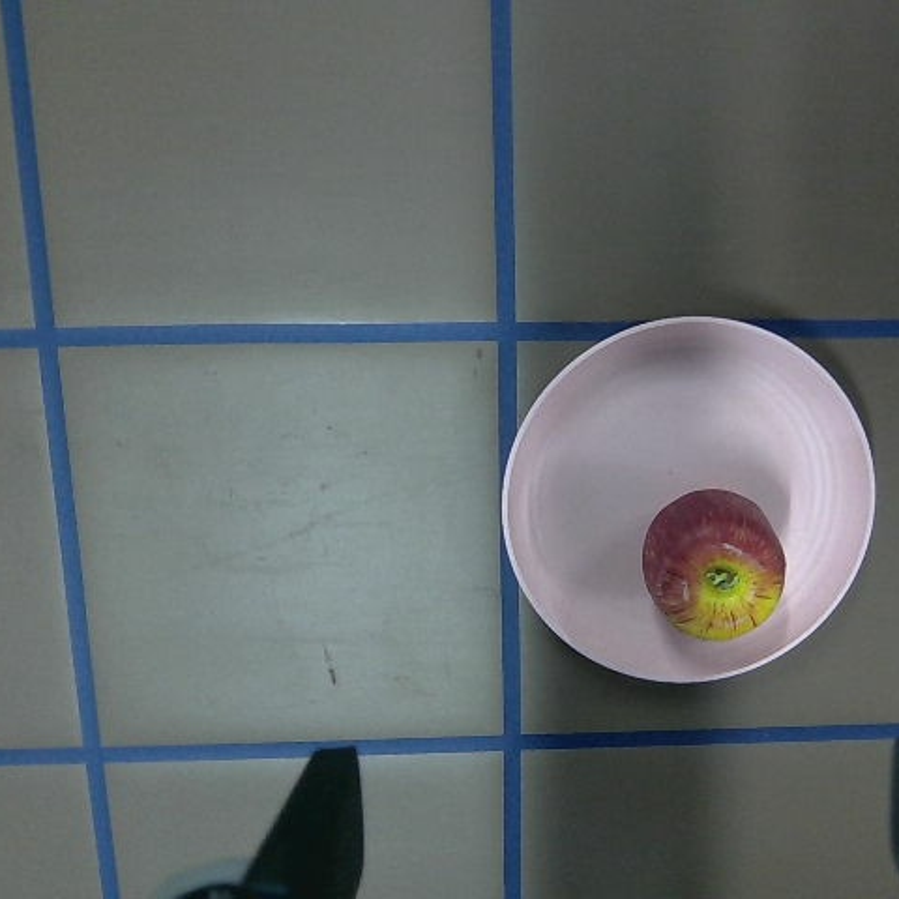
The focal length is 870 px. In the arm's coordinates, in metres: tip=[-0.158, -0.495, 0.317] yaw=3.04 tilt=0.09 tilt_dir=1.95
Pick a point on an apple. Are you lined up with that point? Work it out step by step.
Apple: pixel (710, 547)
Spot straight below the gripper: (551, 451)
Offset right in the image ~ 0.075 m
Offset up in the image ~ -0.038 m
Image right, in the arm's axes = (cos(yaw), sin(yaw)) = (cos(3.04), sin(3.04)) = (-0.995, 0.101)
Image up, in the arm's axes = (-sin(yaw), cos(yaw)) = (-0.101, -0.995)
Move = offset right * image right + offset up * image up = 0.075 * (-0.995, 0.101) + (-0.038) * (-0.101, -0.995) = (-0.071, 0.045) m
Target = tip + move = (-0.158, -0.495) + (-0.071, 0.045) = (-0.229, -0.450) m
Distance to move = sqrt((-0.071)**2 + 0.045**2) = 0.084 m
Lined up (within 0.02 m)? 0.084 >= 0.02, so no
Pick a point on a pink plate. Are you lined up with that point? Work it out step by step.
Pink plate: pixel (678, 407)
Spot straight below the gripper: (551, 451)
Offset right in the image ~ 0.071 m
Offset up in the image ~ 0.022 m
Image right, in the arm's axes = (cos(yaw), sin(yaw)) = (cos(3.04), sin(3.04)) = (-0.995, 0.101)
Image up, in the arm's axes = (-sin(yaw), cos(yaw)) = (-0.101, -0.995)
Move = offset right * image right + offset up * image up = 0.071 * (-0.995, 0.101) + 0.022 * (-0.101, -0.995) = (-0.073, -0.015) m
Target = tip + move = (-0.158, -0.495) + (-0.073, -0.015) = (-0.231, -0.510) m
Distance to move = sqrt((-0.073)**2 + (-0.015)**2) = 0.075 m
Lined up (within 0.02 m)? 0.075 >= 0.02, so no
